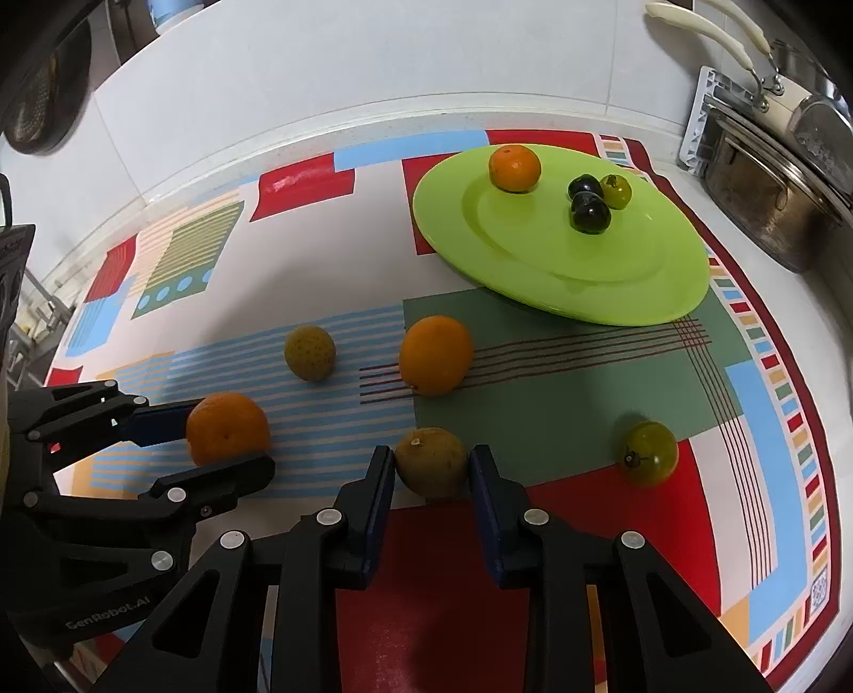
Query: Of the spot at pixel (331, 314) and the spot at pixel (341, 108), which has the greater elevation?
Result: spot at pixel (341, 108)
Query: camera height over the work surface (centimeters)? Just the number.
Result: 13.6
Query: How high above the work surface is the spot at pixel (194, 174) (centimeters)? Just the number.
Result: 4.7
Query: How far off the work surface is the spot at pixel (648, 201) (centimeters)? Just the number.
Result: 1.6
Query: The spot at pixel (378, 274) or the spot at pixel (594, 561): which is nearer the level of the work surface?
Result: spot at pixel (378, 274)
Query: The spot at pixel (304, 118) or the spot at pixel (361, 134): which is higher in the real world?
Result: spot at pixel (304, 118)
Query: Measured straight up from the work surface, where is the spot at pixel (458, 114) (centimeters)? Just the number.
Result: 3.9
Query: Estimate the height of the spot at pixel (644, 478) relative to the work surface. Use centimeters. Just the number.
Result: 1.6
